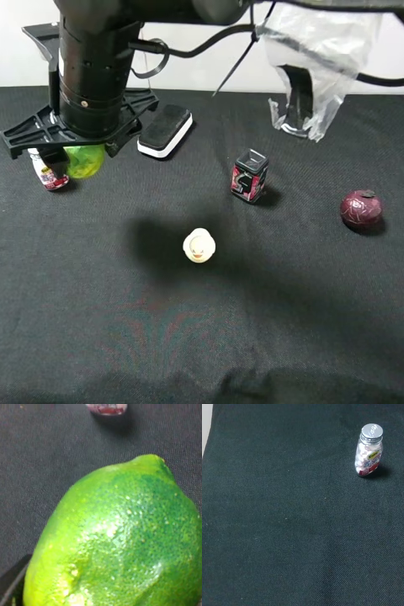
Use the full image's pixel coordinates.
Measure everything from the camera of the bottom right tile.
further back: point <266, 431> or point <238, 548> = point <266, 431>
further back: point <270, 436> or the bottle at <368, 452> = point <270, 436>
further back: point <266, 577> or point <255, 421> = point <255, 421>
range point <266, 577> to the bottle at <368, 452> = 25 cm
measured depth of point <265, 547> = 33 cm
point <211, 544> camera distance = 34 cm
